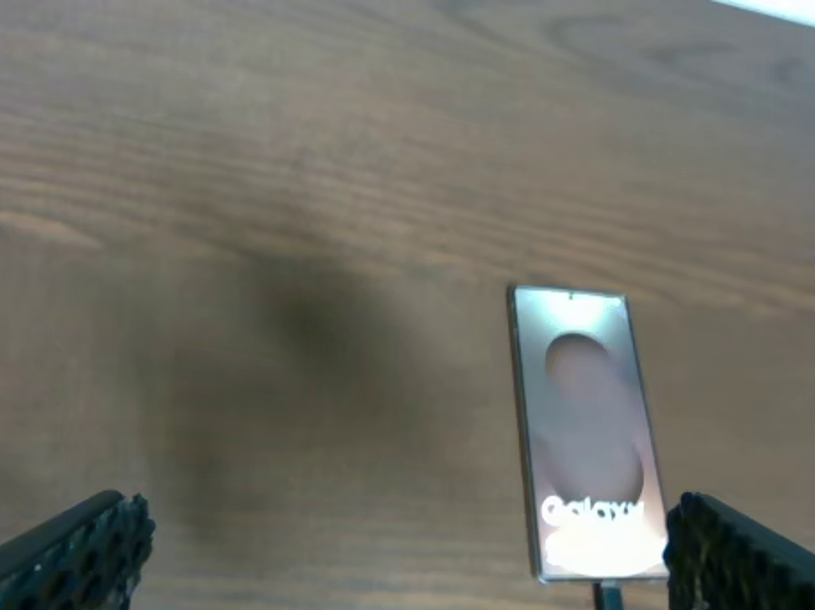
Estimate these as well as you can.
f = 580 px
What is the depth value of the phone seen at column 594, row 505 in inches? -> about 11.8 inches
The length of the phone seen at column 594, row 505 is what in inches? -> about 6.3 inches
